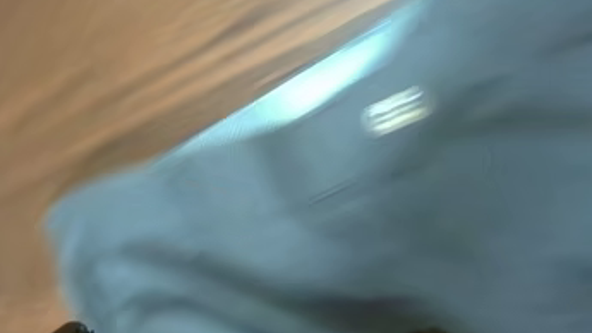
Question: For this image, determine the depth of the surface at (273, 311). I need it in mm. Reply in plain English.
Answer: 288 millimetres or so.

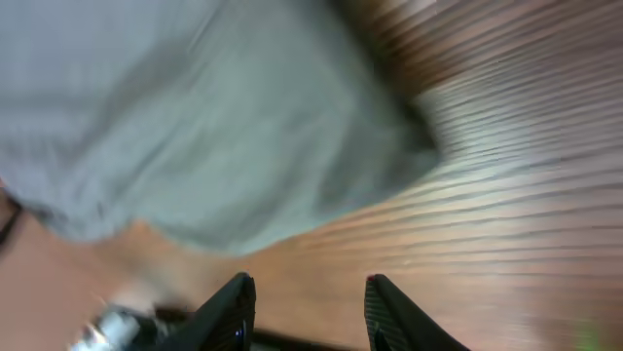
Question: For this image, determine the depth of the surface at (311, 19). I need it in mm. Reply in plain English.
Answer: 132 millimetres or so.

